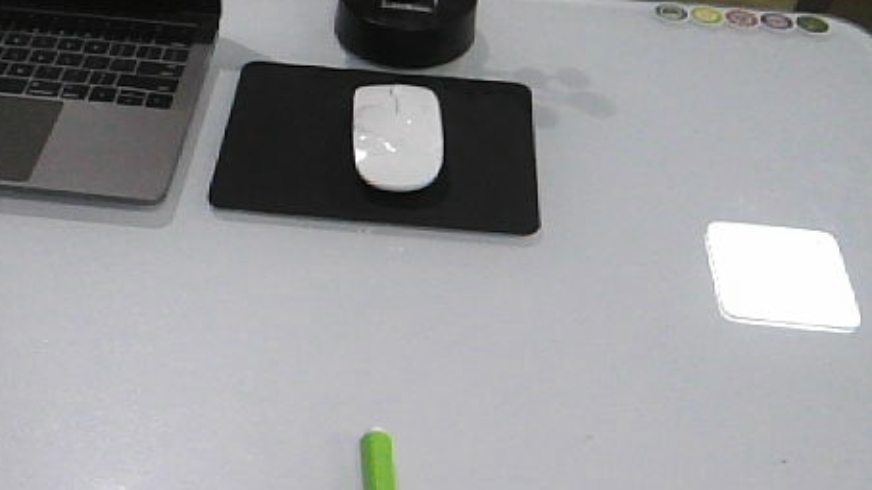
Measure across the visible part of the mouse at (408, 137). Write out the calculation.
Real size ≈ 5.8 cm
Endpoints: (352, 137), (442, 137)
Size in the image = 442 - 352 = 90 px
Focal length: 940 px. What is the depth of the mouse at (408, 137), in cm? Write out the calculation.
Depth = focal length * real size / size in the image = 940 * 5.8 / 90 = 60.6 cm
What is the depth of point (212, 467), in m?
0.466
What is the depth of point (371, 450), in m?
0.458
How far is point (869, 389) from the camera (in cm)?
51.5
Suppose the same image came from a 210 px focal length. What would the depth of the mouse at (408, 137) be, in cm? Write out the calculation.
Depth = focal length * real size / size in the image = 210 * 5.8 / 90 = 13.5 cm
